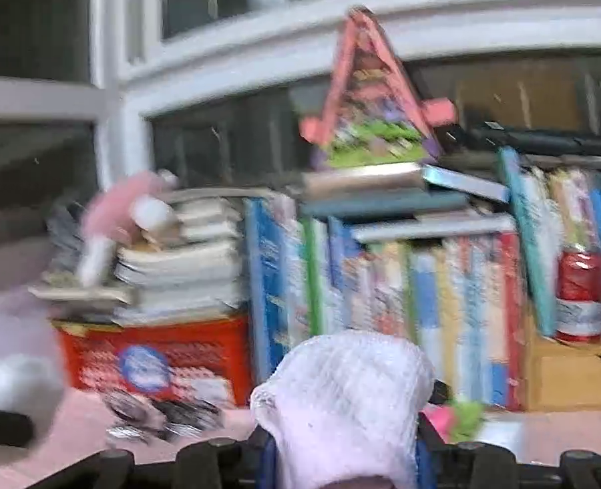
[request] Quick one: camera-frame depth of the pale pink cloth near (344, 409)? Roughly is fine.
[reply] About 0.12 m from the camera.
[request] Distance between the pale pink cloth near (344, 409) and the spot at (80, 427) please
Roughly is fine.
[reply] Close to 0.67 m.
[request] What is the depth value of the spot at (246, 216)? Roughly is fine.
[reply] That's 0.69 m.
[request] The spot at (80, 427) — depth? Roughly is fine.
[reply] About 0.65 m from the camera.
